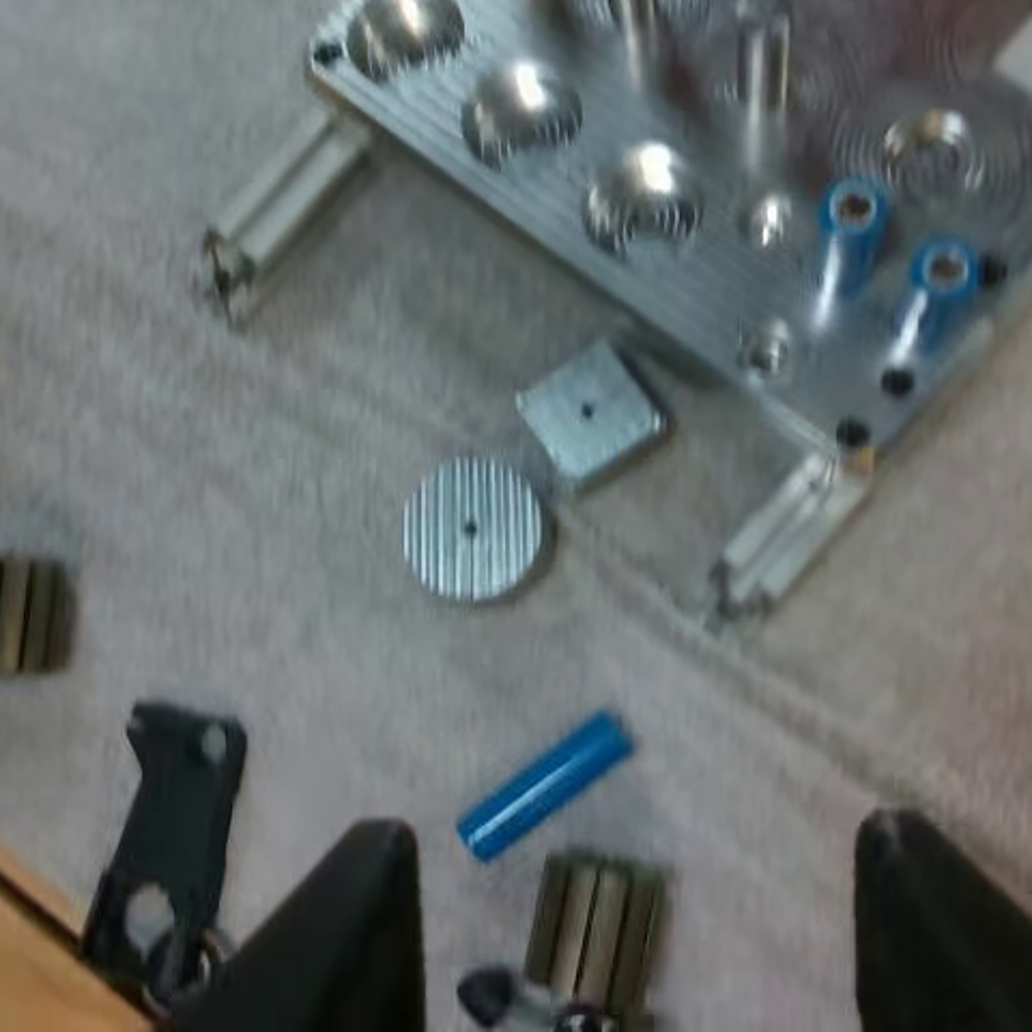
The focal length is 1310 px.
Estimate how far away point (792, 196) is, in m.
0.421
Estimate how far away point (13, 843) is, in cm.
47.1
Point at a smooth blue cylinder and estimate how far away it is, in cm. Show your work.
Location: (572, 764)
Opposite edges: (468, 844), (621, 727)
Span in pixels = sqrt((621 - 468)^2 + (844 - 727)^2) = 193 px
Physical span ≈ 6.4 cm
Distance = focal length * physical span / span in pixels = 1310 * 6.4 / 193 = 43.4 cm
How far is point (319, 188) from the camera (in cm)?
47.9
